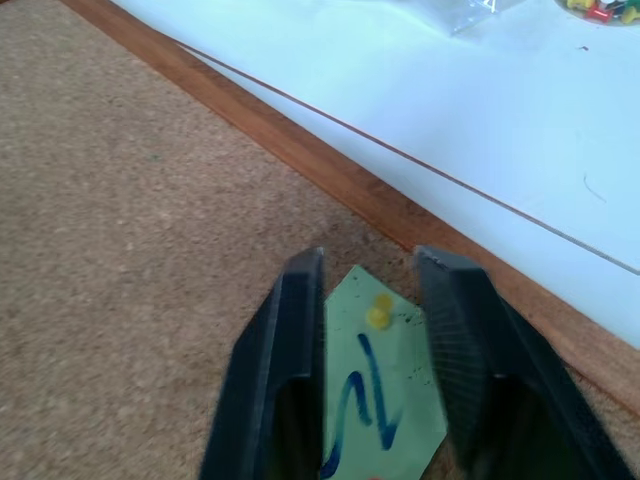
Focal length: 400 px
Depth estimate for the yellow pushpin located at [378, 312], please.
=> 0.130 metres
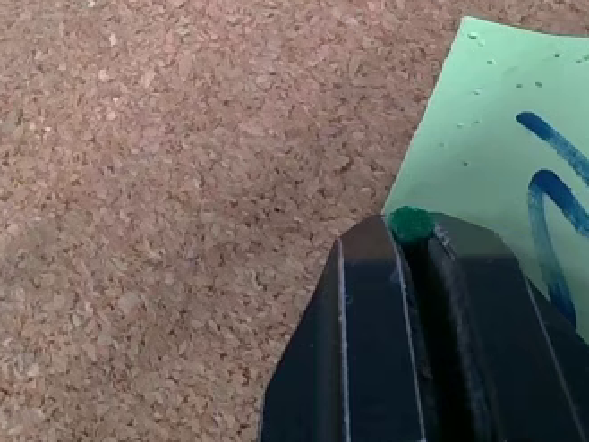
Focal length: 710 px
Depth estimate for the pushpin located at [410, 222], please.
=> 0.098 metres
